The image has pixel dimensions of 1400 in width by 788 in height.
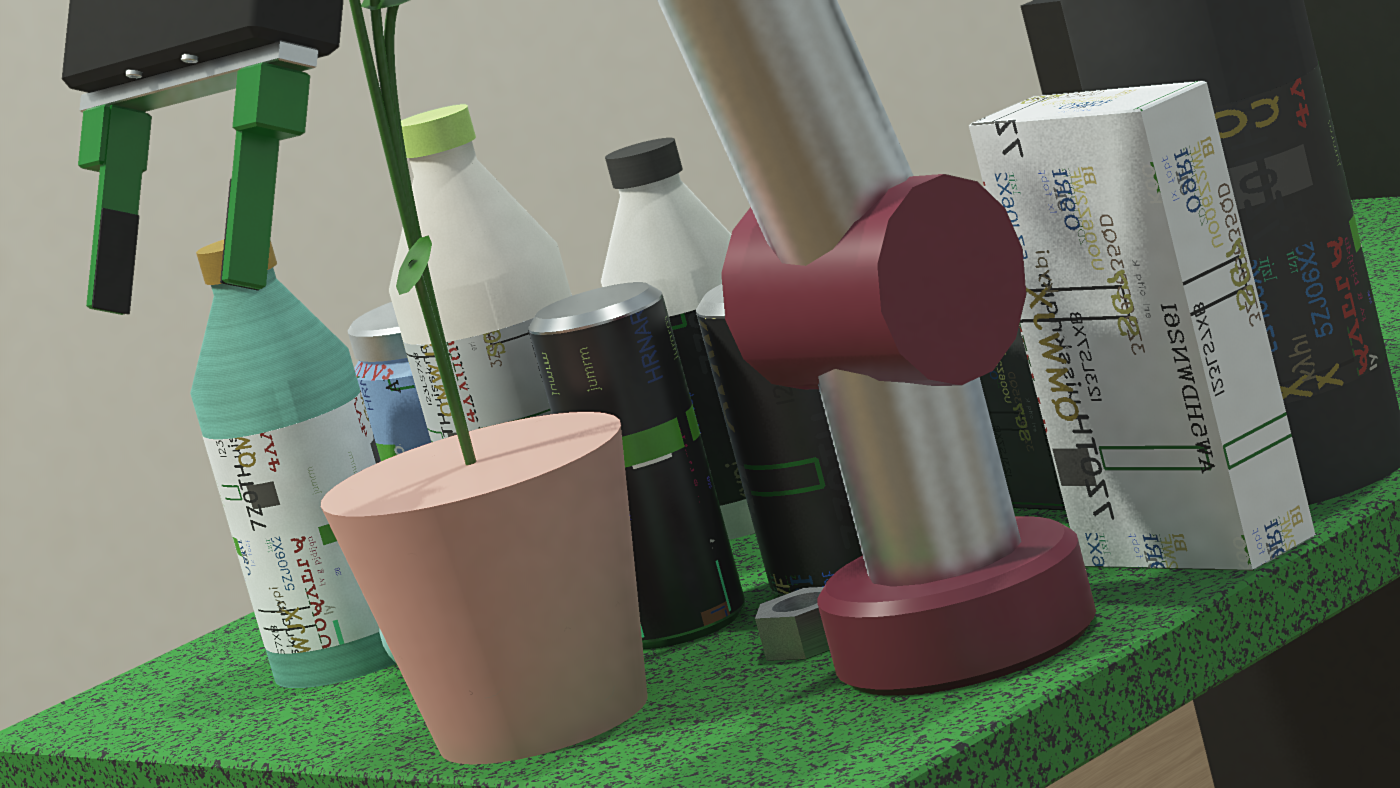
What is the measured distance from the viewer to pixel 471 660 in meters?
1.563

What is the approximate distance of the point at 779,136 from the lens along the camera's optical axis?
4.873 feet

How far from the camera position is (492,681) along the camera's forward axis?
156.5 cm

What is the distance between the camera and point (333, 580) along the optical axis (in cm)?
174.2

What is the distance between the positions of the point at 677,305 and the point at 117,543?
9.448 ft

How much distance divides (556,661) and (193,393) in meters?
0.256

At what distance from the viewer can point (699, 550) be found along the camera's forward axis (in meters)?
1.666

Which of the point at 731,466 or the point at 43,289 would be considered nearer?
the point at 731,466

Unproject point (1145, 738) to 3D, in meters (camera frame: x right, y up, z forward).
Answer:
(0.427, -0.330, 4.179)

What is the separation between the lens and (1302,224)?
5.292 feet

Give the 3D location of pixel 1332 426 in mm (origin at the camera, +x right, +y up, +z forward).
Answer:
(236, -12, 1626)

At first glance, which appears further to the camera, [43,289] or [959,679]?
[43,289]

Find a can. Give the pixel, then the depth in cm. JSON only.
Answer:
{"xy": [661, 451], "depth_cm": 165.5}

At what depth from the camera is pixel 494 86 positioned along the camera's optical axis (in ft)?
15.767

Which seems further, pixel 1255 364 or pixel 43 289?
pixel 43 289

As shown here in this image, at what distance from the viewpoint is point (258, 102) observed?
1295 mm

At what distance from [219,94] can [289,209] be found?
147 mm

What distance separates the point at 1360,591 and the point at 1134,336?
0.130m

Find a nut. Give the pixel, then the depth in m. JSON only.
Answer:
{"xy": [792, 626], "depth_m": 1.604}
